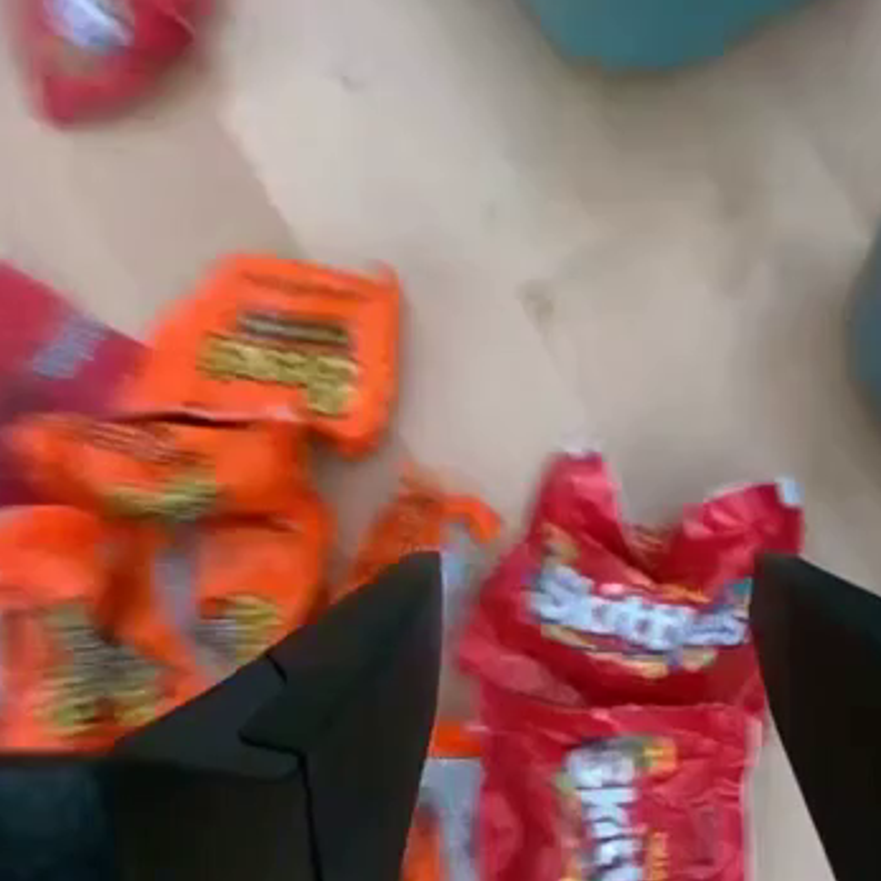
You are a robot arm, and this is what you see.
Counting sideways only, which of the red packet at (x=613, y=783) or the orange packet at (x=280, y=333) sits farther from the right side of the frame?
The orange packet
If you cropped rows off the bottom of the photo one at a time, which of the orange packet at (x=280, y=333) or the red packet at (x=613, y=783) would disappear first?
The red packet
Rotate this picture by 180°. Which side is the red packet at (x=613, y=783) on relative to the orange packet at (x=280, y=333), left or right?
Left
